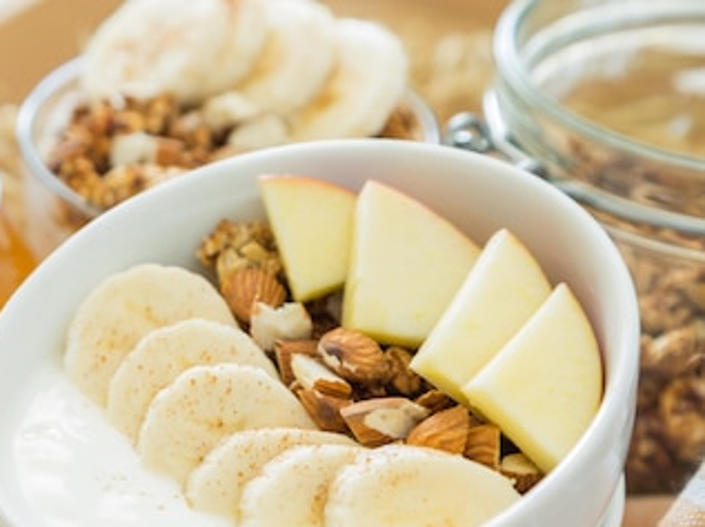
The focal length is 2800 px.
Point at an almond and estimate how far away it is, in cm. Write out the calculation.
Location: (383, 419)
Endpoints: (348, 423), (428, 414)
Size in pixels = sqrt((428 - 348)^2 + (423 - 414)^2) = 81 px
Real size: about 1.6 cm
Distance from the camera = focal length * real size / size in pixels = 2800 * 1.6 / 81 = 55.3 cm
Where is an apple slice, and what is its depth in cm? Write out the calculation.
Location: (543, 381)
Endpoints: (523, 452), (568, 287)
Size in pixels = sqrt((568 - 523)^2 + (452 - 287)^2) = 171 px
Real size: about 3.2 cm
Distance from the camera = focal length * real size / size in pixels = 2800 * 3.2 / 171 = 52.4 cm
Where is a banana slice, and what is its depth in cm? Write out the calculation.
Location: (410, 503)
Endpoints: (328, 523), (508, 481)
Size in pixels = sqrt((508 - 328)^2 + (523 - 481)^2) = 185 px
Real size: about 3.4 cm
Distance from the camera = focal length * real size / size in pixels = 2800 * 3.4 / 185 = 51.5 cm
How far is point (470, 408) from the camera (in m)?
0.543
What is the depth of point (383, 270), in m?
0.564
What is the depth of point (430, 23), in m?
0.802
